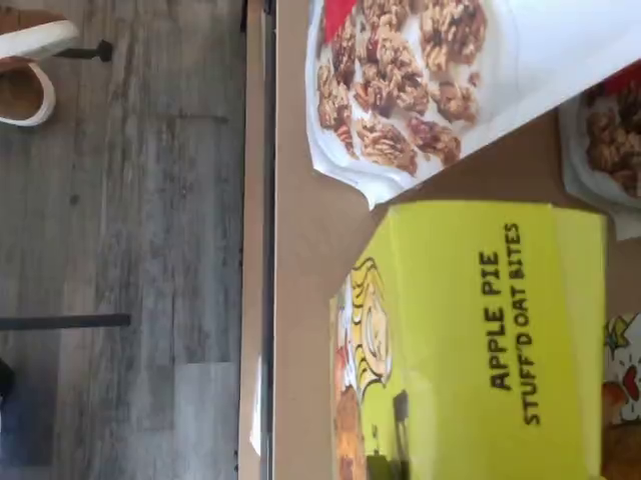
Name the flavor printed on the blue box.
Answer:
The box is yellow, and it says apple pie.
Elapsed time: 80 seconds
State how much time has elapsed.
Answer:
80 seconds
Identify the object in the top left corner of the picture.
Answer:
It is brown footwear with a white sole.
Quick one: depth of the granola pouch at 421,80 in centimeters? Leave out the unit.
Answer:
20.0
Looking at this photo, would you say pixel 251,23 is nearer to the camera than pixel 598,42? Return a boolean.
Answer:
false
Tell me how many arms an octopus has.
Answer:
An octopus has eight arms.
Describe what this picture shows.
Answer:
A yellow box and bags with pictures of nut clusters are on a brown surface, with a grey wood-look floor and part of a shoe visible on the left.
